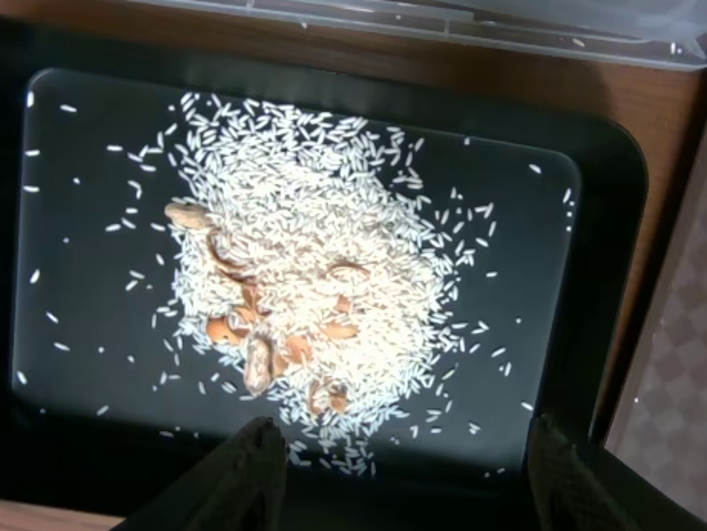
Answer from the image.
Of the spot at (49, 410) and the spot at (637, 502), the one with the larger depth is the spot at (49, 410).
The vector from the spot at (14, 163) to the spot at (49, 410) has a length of 0.115 meters.
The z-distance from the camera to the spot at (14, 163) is 0.231 meters.
